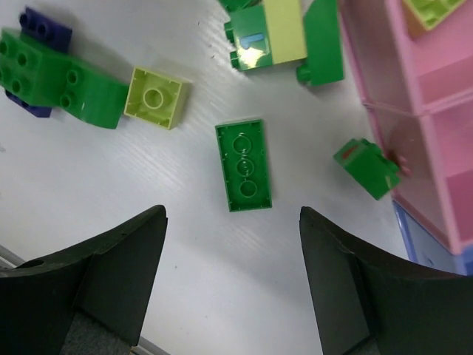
Which side of the lime brick at (432, 11) needs a block so the green long brick at (244, 166) can't slide sideways into it, left or right, from the camera's view?
Answer: left
Would a left-to-right scan of this photo reach the small green brick at (366, 168) before the green long brick at (244, 166)?
Answer: no
With y growing downward, would a filter keeping objects whose y is smaller than the y of the lime brick at (432, 11) keep the small green brick at (366, 168)?
Answer: no
